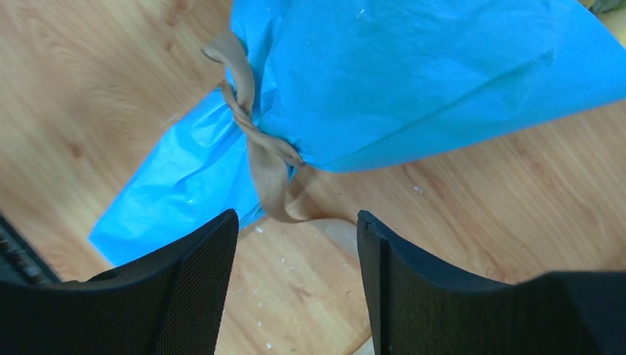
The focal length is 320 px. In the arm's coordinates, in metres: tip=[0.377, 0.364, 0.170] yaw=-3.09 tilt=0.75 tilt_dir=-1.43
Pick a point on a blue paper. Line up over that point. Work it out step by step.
Blue paper: at (399, 80)
Where the gripper would land: (316, 178)
Offset right in the image ~ 0.048 m
Offset up in the image ~ 0.066 m
Image right, in the arm's axes = (cos(yaw), sin(yaw)) = (cos(-3.09), sin(-3.09)) = (-0.999, -0.052)
Image up, in the arm's axes = (-sin(yaw), cos(yaw)) = (0.052, -0.999)
Move = offset right * image right + offset up * image up = 0.048 * (-0.999, -0.052) + 0.066 * (0.052, -0.999) = (-0.045, -0.068) m
Target = tip + move = (0.377, 0.364) + (-0.045, -0.068) = (0.332, 0.296) m
Length of the move = sqrt((-0.045)**2 + (-0.068)**2) = 0.082 m
Lined up already (within 0.02 m)? 0.082 >= 0.02, so no
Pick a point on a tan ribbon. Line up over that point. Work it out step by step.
Tan ribbon: at (272, 153)
Where the gripper would land: (316, 178)
Offset right in the image ~ -0.028 m
Offset up in the image ~ 0.025 m
Image right, in the arm's axes = (cos(yaw), sin(yaw)) = (cos(-3.09), sin(-3.09)) = (-0.999, -0.052)
Image up, in the arm's axes = (-sin(yaw), cos(yaw)) = (0.052, -0.999)
Move = offset right * image right + offset up * image up = -0.028 * (-0.999, -0.052) + 0.025 * (0.052, -0.999) = (0.029, -0.024) m
Target = tip + move = (0.377, 0.364) + (0.029, -0.024) = (0.406, 0.340) m
Length of the move = sqrt(0.029**2 + (-0.024)**2) = 0.038 m
Lined up already (within 0.02 m)? 0.038 >= 0.02, so no
